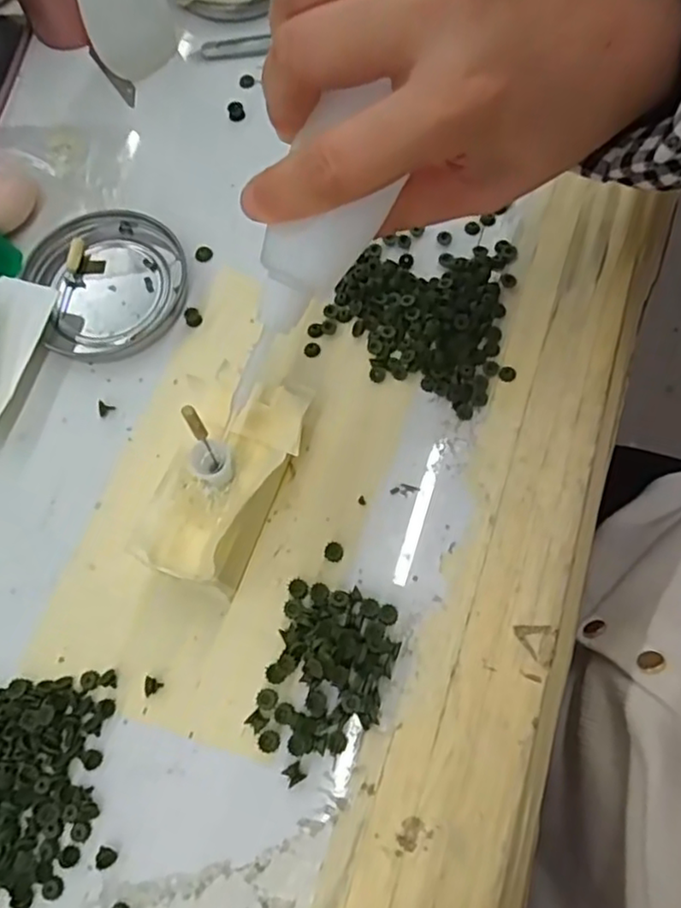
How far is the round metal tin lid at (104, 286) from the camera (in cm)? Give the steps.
Opposite edges: (21, 278), (187, 278)
True size ≈ 8.0 cm
Apparent size = 187 − 21 = 166 px
Focal length ≈ 640 px
Depth = focal length × true size ÷ apparent size = 640 × 8.0 ÷ 166 = 30.8 cm
